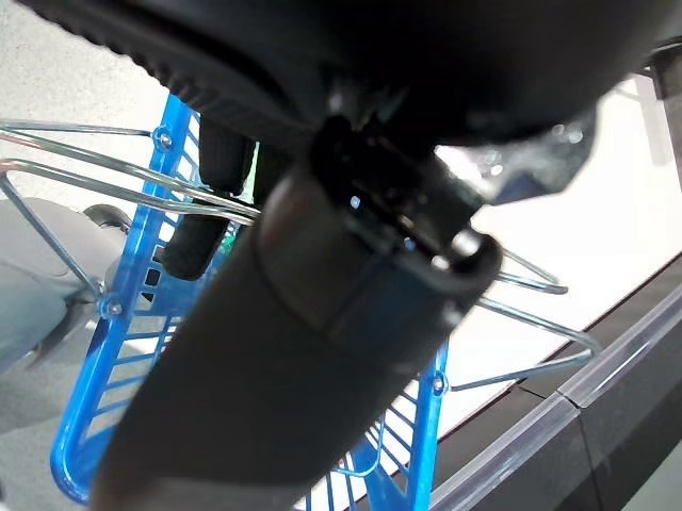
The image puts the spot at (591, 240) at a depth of 0.760 m.
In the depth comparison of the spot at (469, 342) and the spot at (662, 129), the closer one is the spot at (469, 342).
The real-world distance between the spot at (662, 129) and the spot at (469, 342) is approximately 0.870 m.
